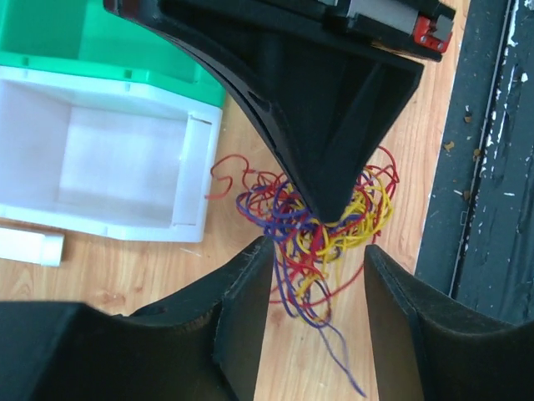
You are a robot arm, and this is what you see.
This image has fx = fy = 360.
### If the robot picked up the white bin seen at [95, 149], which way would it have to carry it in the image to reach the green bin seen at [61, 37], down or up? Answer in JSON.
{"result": "up"}

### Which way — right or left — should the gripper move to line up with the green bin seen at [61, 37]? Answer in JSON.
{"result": "left"}

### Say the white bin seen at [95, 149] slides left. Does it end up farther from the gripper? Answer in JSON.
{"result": true}

